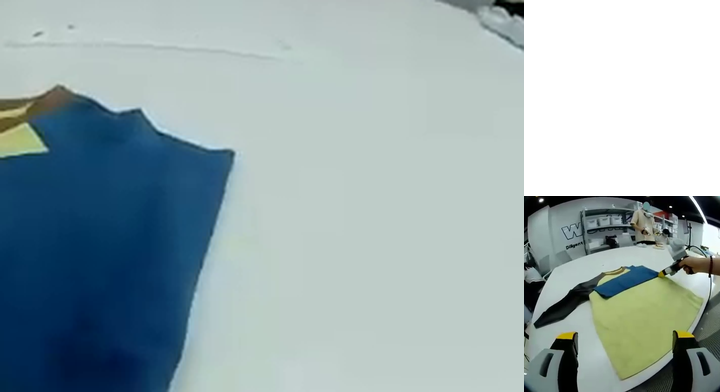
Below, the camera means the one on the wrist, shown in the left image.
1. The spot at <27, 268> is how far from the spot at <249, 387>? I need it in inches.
4 inches
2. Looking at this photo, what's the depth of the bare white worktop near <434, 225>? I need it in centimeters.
22 centimeters
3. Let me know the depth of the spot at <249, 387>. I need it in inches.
5 inches
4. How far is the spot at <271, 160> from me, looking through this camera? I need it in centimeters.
23 centimeters
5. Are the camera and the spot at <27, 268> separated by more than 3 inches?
yes
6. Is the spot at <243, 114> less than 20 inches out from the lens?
yes
